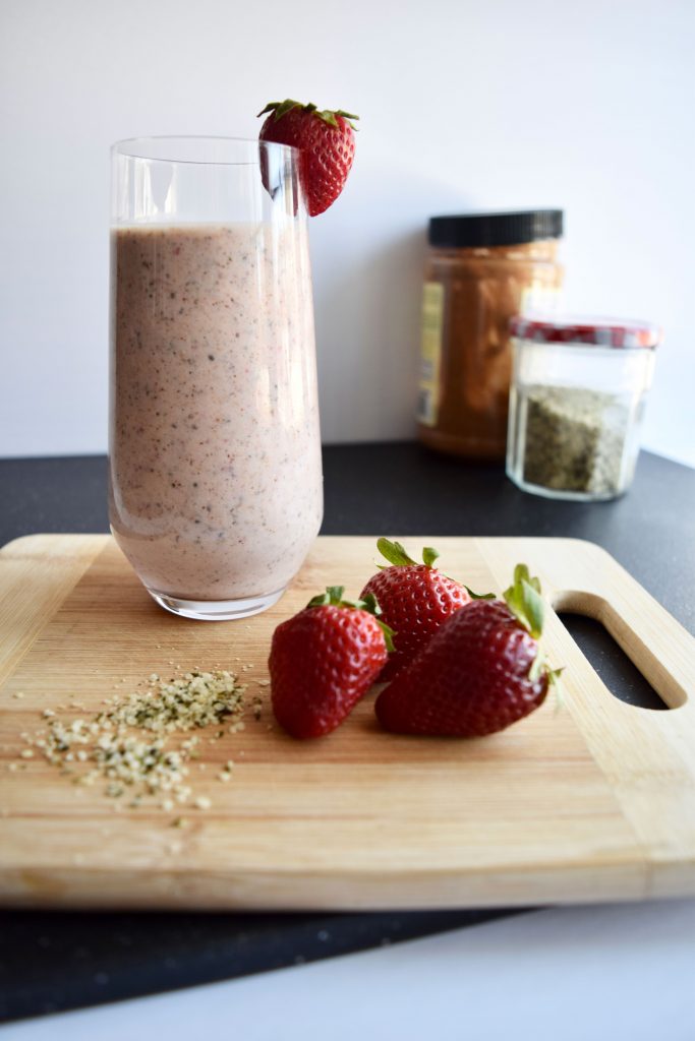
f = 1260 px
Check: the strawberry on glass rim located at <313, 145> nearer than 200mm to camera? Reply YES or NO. NO.
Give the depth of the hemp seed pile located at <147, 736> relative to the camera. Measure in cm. 38.1cm.
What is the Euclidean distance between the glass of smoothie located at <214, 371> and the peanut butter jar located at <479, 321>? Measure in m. 0.273m.
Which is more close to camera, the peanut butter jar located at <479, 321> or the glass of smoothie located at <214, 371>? The glass of smoothie.
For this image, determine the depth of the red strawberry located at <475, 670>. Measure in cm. 36.9cm.
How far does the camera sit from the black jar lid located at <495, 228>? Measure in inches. 24.8in.
